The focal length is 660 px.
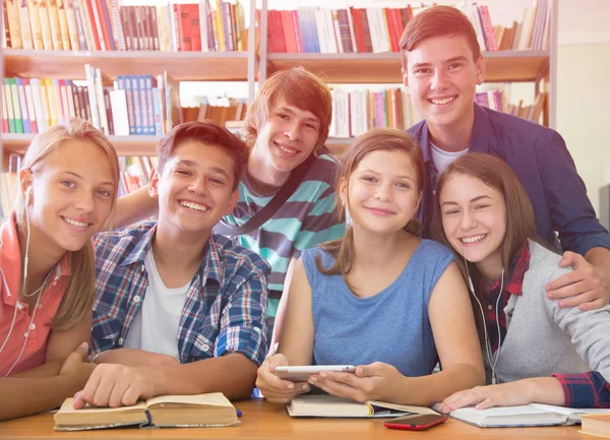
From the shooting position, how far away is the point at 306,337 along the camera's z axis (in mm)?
1601

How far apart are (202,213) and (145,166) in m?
2.07

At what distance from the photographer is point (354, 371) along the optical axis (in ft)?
4.03

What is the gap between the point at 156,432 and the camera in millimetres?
1036

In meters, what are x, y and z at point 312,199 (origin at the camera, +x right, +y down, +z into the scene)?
(0.02, -0.07, 2.14)

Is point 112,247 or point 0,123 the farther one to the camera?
point 0,123

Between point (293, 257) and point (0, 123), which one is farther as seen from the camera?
point (0, 123)

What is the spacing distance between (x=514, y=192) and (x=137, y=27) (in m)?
2.50

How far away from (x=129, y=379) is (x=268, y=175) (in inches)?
41.1

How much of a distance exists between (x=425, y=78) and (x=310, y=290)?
2.70ft

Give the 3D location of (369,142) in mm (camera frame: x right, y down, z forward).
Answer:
(170, -203, 1746)

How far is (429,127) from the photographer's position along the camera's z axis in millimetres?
2133

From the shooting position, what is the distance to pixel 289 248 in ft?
6.95

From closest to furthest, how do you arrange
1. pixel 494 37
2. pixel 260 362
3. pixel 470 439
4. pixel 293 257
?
pixel 470 439, pixel 260 362, pixel 293 257, pixel 494 37

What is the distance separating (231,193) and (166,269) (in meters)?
0.26

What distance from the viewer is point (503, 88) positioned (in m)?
4.05

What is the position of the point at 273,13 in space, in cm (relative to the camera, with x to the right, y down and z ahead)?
(-16, -109, 349)

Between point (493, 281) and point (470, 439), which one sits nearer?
point (470, 439)

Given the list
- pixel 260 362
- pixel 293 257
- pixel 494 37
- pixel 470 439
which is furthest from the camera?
pixel 494 37

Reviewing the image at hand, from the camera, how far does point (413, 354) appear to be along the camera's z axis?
5.16 ft

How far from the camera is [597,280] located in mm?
1533

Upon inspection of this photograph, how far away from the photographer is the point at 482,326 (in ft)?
5.39

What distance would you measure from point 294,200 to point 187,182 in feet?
1.66
